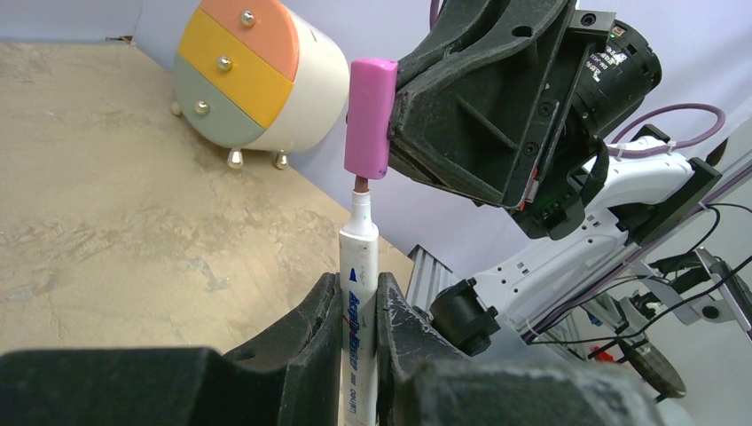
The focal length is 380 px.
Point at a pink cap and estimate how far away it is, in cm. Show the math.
Pixel: (372, 71)
Edge pixels: (365, 176), (375, 59)
Apparent span = √((375 - 365)² + (176 - 59)²) = 117 px
Physical span ≈ 3.0 cm
Distance = focal length × physical span / apparent span = 380 × 3.0 / 117 = 9.7 cm
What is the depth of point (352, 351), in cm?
12.7
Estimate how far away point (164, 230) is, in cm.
47.0
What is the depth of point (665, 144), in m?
0.41
